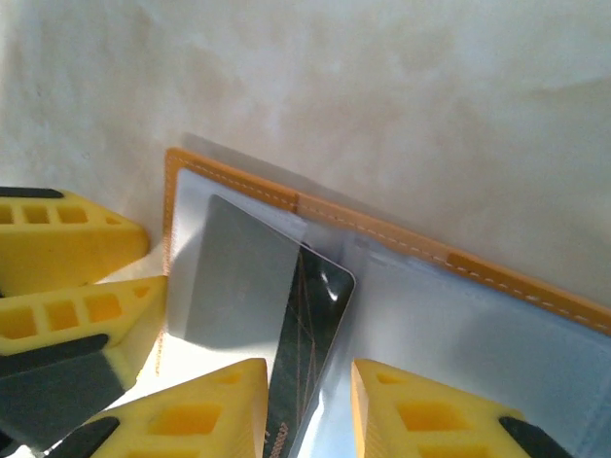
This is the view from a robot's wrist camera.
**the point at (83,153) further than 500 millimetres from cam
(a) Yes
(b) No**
(b)

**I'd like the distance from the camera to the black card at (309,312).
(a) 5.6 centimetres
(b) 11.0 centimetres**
(b)

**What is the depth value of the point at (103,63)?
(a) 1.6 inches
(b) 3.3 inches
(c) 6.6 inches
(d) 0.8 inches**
(c)

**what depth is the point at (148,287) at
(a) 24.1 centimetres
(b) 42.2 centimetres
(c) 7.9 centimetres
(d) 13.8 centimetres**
(d)

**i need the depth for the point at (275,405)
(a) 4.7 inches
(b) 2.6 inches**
(a)

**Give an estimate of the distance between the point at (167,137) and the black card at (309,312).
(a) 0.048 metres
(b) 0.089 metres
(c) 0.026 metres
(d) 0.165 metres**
(b)

